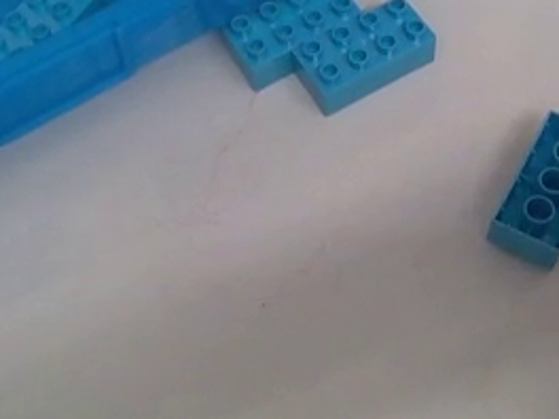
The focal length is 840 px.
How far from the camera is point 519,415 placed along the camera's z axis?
329 millimetres

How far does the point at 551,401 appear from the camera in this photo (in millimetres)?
331

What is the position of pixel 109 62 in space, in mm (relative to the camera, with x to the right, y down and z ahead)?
(-77, -67, 385)

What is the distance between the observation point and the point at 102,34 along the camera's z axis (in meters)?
0.369

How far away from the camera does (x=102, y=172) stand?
0.401 meters

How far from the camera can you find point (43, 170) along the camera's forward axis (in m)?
0.404

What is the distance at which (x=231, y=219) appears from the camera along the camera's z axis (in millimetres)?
383

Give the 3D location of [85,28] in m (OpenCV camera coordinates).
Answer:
(-0.085, -0.080, 0.371)

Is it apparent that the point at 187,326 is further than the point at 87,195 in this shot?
No

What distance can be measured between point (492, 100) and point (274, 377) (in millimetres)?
169

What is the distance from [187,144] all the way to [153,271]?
66 millimetres

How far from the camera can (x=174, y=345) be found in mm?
358

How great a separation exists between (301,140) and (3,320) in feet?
0.513

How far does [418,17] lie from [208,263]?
0.514ft

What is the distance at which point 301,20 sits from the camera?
0.407m

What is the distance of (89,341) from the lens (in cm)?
36.3

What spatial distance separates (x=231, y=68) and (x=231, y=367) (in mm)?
153

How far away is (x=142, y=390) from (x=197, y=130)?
5.02 inches

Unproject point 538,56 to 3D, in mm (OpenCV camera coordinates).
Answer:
(130, -77, 407)
